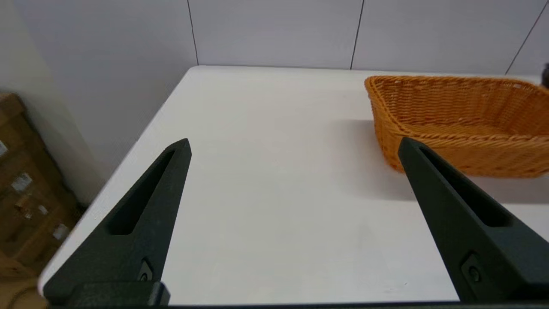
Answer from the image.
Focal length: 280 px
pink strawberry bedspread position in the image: can't see any pink strawberry bedspread
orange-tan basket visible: true
